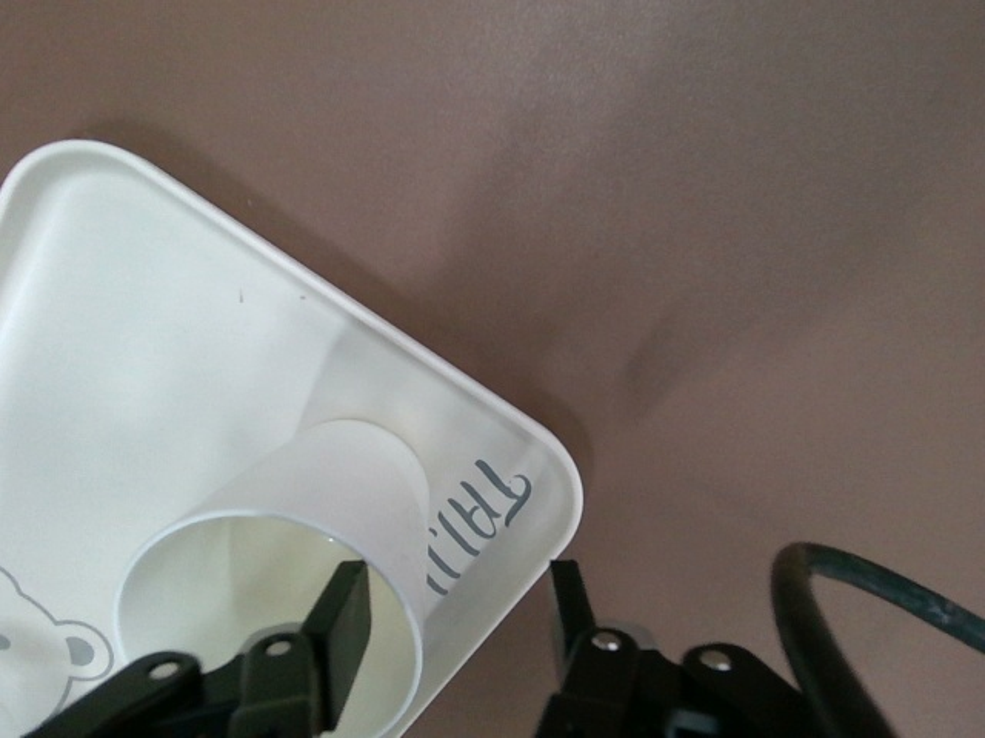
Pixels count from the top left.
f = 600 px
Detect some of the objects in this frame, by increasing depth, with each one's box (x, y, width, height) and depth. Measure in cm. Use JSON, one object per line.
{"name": "white cup", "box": [114, 420, 314, 318], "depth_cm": 20.1}
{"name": "white tray", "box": [0, 141, 582, 594], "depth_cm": 21.1}

